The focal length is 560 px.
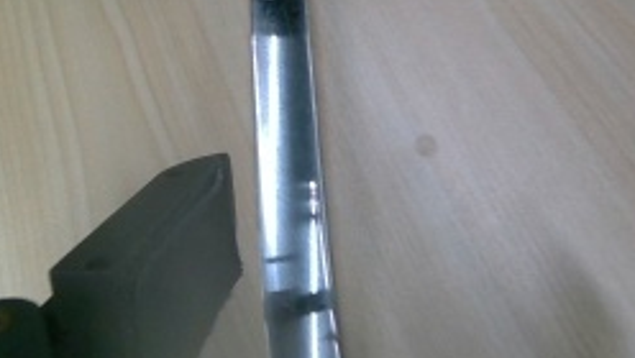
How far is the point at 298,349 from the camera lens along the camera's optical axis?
0.133 meters

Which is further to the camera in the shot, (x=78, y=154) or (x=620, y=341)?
(x=78, y=154)

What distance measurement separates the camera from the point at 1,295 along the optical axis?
160 mm

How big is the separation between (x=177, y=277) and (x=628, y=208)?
109 mm

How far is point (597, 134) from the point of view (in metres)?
0.139

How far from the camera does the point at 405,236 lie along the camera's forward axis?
14.1 centimetres

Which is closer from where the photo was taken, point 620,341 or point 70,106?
point 620,341

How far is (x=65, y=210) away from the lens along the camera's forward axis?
166mm

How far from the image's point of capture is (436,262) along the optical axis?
0.137m

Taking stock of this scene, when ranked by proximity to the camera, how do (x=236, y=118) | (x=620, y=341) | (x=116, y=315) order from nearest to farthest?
1. (x=116, y=315)
2. (x=620, y=341)
3. (x=236, y=118)

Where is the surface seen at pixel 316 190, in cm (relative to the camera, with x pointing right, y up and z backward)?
(0.0, -0.3, -14.8)

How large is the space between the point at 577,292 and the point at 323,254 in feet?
0.204

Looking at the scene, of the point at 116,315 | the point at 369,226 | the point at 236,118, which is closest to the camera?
the point at 116,315

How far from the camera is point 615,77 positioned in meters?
0.144

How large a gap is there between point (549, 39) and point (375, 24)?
0.172ft

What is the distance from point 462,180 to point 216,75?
0.264 feet

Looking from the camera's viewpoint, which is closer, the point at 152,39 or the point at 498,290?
the point at 498,290

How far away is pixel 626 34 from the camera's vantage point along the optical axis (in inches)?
5.84

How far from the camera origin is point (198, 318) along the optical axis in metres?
0.086

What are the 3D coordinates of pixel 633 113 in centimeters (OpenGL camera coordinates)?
(8.6, 1.8, -13.9)

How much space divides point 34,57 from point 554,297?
0.563 feet

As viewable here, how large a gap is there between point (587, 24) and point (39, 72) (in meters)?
0.169

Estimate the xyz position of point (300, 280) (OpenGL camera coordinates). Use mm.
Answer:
(-3, -24, -139)
